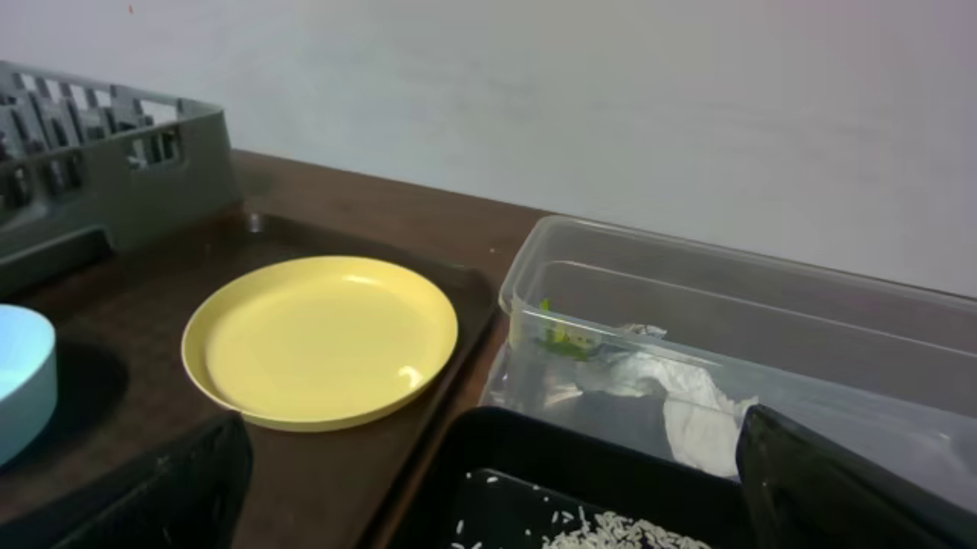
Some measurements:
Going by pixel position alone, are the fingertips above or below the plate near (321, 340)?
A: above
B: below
B
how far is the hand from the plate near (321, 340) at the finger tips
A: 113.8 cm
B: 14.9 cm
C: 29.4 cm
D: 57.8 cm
C
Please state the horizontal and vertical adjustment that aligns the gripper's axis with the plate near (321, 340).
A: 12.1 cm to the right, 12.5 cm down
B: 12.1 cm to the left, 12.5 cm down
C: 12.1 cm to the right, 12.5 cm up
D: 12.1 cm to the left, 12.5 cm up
B
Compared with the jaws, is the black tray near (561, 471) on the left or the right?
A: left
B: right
B
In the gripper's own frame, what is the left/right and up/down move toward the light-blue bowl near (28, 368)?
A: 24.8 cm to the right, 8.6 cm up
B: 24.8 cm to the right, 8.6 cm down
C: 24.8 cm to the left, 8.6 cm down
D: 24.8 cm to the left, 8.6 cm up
C
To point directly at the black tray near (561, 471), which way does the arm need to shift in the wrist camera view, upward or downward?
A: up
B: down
B
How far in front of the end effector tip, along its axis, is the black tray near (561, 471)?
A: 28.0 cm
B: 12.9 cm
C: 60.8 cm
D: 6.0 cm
B
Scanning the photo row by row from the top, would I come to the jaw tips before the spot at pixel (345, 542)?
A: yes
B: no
A
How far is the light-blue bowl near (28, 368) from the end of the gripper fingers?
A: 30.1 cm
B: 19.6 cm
A
